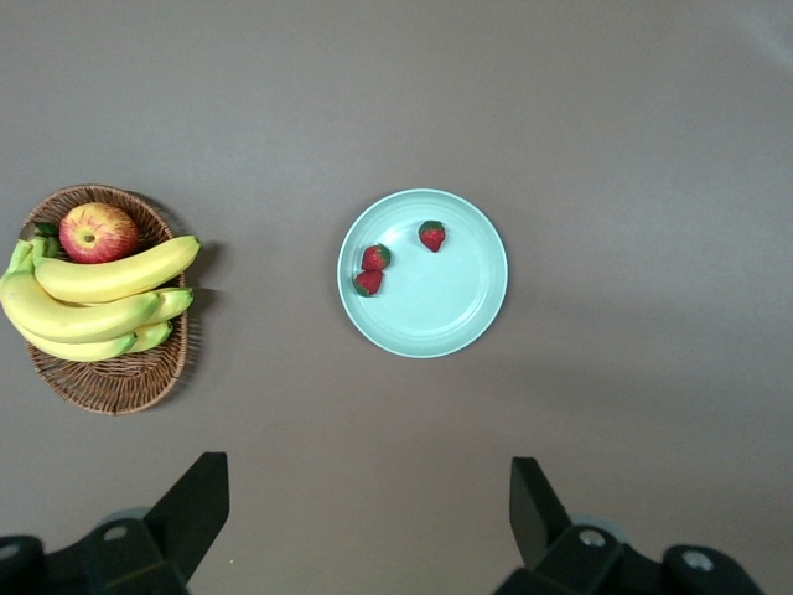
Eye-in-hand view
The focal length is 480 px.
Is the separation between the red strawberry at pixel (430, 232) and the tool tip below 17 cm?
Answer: no
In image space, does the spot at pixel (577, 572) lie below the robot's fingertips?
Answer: Yes.
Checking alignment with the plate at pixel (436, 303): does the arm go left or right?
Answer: Right for the plate at pixel (436, 303).
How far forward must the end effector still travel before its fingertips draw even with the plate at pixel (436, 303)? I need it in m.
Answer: Approximately 0.423 m.
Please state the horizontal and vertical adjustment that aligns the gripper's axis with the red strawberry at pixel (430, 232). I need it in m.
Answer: It's 0.044 m right and 0.108 m up.
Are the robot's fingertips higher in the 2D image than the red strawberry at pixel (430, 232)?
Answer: No.
